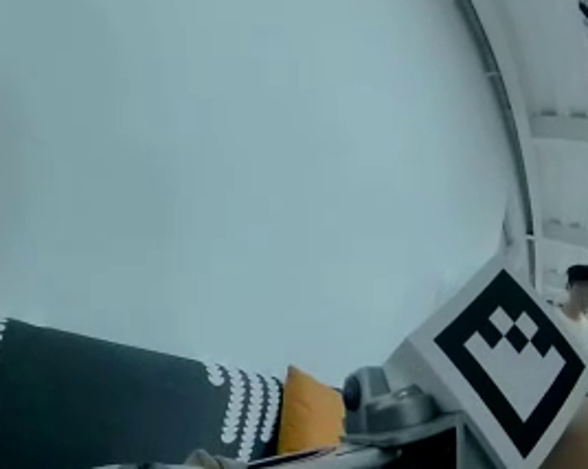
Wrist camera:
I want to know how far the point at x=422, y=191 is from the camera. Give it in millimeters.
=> About 1515 mm.
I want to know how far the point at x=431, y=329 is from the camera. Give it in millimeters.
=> About 124 mm.
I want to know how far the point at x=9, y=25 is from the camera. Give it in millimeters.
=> About 377 mm.
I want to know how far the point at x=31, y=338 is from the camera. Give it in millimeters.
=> About 382 mm.
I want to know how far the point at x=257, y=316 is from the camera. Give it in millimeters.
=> About 814 mm.
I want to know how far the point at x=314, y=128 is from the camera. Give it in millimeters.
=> About 950 mm.
